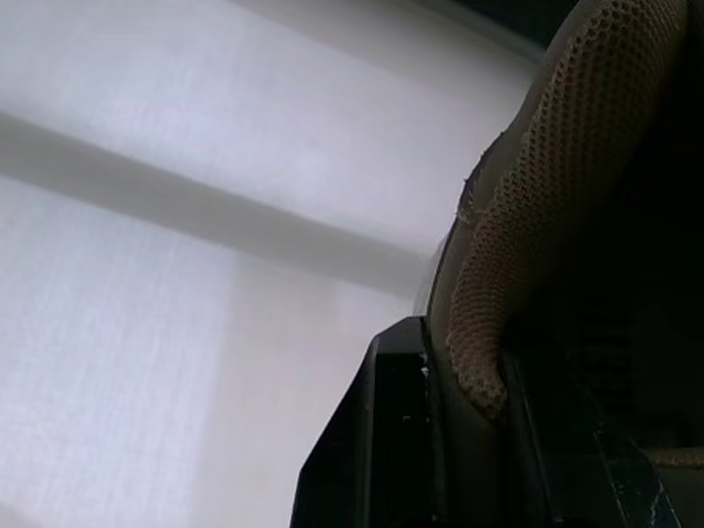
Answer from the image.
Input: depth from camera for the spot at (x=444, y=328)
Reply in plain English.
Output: Roughly 0.079 metres from the viewpoint.
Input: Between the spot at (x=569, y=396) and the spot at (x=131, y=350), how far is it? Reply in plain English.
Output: That's roughly 0.446 metres.
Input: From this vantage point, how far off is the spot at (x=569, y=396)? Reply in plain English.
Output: About 0.072 metres.
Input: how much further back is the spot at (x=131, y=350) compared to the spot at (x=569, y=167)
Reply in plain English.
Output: By about 0.400 metres.
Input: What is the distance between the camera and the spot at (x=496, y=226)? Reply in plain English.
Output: That's 0.077 metres.
